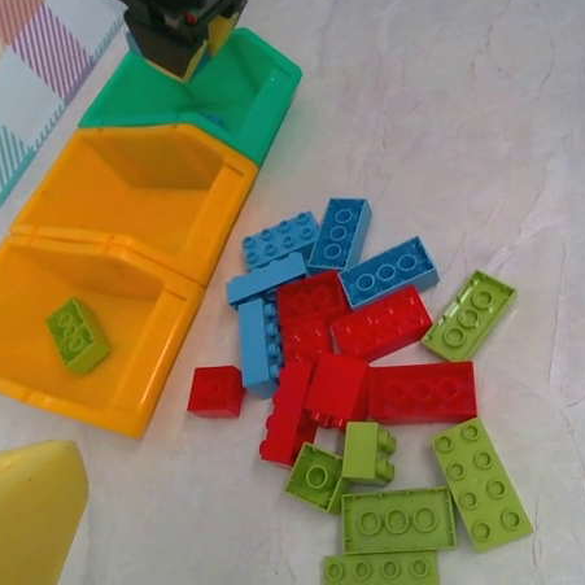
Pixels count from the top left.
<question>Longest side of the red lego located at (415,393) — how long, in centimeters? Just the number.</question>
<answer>6.3</answer>
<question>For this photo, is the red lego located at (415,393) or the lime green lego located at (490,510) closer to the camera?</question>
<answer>lime green lego</answer>
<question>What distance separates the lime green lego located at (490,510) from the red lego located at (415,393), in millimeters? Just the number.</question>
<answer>75</answer>
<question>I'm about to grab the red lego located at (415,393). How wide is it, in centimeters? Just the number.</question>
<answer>3.4</answer>
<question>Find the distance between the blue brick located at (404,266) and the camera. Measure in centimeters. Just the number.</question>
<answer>36.2</answer>
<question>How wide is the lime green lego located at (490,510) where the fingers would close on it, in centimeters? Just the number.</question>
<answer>3.1</answer>
